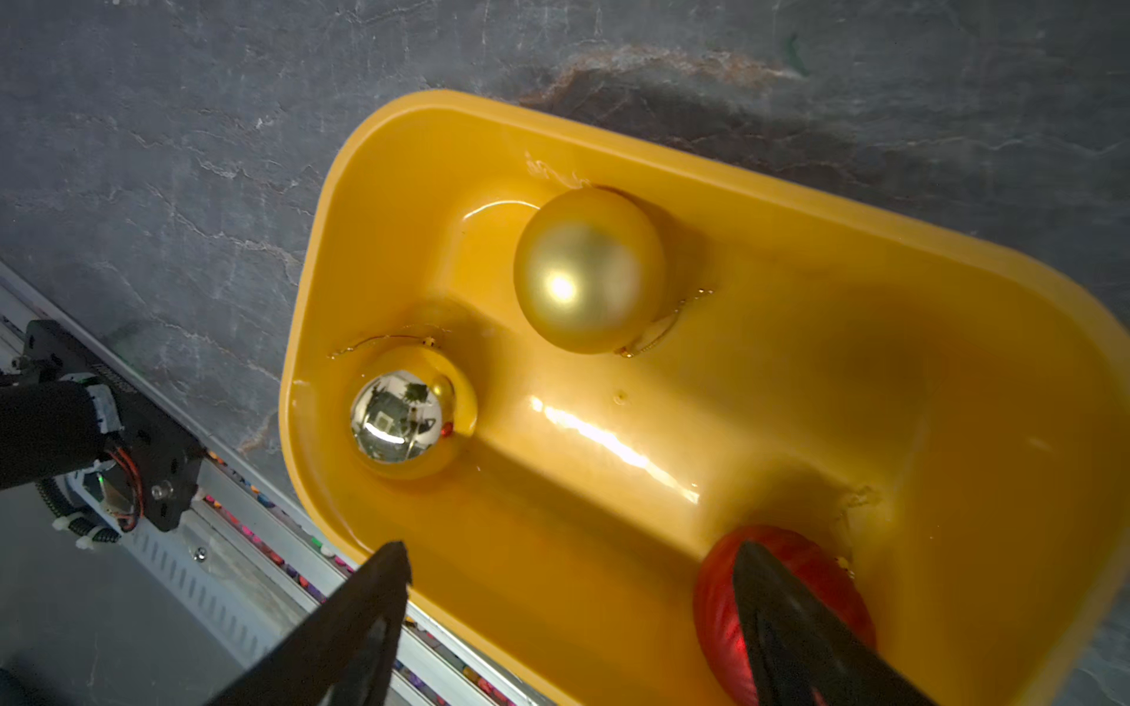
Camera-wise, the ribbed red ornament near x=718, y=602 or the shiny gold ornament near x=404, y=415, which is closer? the ribbed red ornament
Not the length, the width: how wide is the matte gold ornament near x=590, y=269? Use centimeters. approximately 5 centimeters
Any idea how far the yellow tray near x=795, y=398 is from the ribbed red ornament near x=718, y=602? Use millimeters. approximately 79 millimeters
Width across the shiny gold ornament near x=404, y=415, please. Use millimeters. approximately 50 millimeters
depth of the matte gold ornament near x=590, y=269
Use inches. approximately 5 inches
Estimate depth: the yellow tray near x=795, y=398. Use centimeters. approximately 16 centimeters
